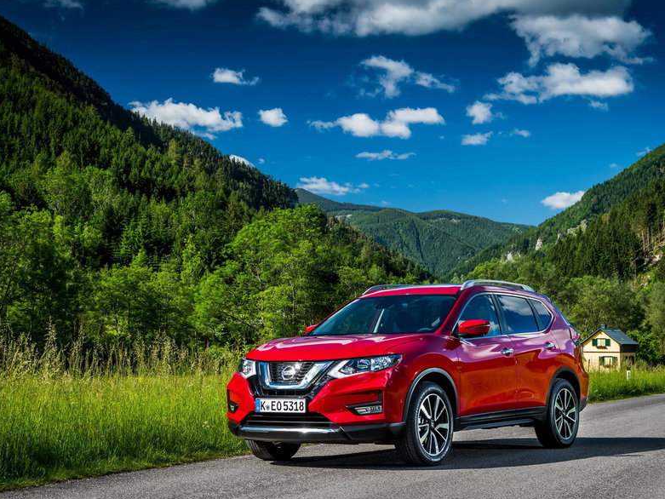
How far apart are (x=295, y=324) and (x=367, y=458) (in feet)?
147

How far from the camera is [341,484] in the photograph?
598 centimetres

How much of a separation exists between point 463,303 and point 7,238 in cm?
4660

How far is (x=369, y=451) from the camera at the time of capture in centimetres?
847

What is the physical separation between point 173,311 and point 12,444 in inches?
2502

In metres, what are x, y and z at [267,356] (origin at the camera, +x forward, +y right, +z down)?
(6.77, -0.65, 1.07)

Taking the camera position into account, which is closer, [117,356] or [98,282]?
[117,356]

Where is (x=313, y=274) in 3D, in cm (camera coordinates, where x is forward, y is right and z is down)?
(5431, -150, 203)

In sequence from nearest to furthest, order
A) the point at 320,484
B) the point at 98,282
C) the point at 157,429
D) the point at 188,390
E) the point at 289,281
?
the point at 320,484 → the point at 157,429 → the point at 188,390 → the point at 289,281 → the point at 98,282

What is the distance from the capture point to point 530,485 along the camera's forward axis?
591 centimetres

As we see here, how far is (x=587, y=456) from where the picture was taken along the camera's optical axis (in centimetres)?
791

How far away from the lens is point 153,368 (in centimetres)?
1146

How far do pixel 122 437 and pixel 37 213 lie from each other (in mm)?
63993

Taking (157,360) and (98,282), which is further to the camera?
(98,282)

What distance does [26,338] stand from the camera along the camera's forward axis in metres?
10.2

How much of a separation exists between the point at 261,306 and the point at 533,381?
146 ft

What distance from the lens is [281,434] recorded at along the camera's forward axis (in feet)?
21.1

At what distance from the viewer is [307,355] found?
6.50m

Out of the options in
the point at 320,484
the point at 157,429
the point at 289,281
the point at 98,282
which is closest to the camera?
the point at 320,484

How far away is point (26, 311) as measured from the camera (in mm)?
48784

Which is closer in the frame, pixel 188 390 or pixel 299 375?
pixel 299 375

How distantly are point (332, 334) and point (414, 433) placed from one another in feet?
4.85

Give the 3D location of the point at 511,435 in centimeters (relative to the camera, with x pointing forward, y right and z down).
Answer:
(1059, 282, 294)
